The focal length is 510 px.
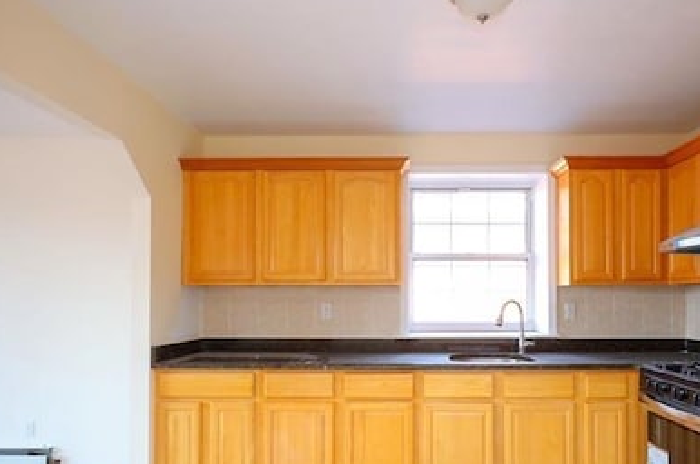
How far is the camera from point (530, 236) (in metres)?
3.83

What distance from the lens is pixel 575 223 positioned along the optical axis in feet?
10.9

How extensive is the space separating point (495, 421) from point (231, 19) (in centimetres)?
247

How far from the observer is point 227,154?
3934 millimetres

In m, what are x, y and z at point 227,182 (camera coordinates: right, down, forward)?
(-0.80, -0.31, 3.61)

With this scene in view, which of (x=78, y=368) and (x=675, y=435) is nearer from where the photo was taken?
(x=675, y=435)

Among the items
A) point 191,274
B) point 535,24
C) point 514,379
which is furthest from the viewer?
point 191,274

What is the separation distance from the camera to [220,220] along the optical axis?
358 centimetres

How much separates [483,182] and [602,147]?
872 mm

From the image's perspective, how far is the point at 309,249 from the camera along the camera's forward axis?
3.48 meters

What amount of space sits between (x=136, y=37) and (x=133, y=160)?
724mm

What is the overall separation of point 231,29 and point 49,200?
235 cm

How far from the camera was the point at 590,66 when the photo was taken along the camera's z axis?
8.61ft

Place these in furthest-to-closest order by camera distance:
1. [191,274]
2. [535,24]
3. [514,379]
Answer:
[191,274]
[514,379]
[535,24]

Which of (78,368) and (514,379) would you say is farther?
(78,368)

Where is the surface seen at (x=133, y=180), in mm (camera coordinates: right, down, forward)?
(-1219, -275, 3123)

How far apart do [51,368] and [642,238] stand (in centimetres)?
422

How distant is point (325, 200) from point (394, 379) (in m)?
1.27

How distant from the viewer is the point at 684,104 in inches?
120

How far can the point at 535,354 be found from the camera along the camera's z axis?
3.41m

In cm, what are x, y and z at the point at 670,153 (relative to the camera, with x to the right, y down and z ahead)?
(211, -51, 327)

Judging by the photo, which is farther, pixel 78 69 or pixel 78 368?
pixel 78 368

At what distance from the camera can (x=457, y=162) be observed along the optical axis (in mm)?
3749
